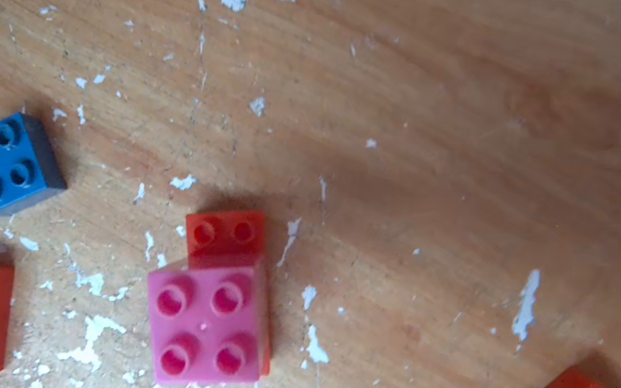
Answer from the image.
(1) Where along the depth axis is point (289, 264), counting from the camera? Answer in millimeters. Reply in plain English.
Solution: Point (289, 264) has a depth from the camera of 212 mm.
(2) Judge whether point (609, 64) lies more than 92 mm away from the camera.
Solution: Yes.
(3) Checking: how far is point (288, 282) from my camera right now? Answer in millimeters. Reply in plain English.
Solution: Point (288, 282) is at a depth of 212 mm.
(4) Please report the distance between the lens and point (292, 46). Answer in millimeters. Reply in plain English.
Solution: Point (292, 46) has a depth from the camera of 218 mm.
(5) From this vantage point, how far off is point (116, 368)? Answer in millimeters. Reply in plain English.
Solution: The distance from the camera to point (116, 368) comes out to 206 mm.
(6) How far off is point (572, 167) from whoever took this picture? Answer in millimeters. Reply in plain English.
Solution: From where the picture was taken, point (572, 167) is about 220 mm away.
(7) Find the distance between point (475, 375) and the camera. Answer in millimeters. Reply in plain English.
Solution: The z-distance from the camera to point (475, 375) is 214 mm.
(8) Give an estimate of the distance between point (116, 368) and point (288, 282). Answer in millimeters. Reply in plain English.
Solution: Going straight from point (116, 368) to point (288, 282) covers 89 mm.
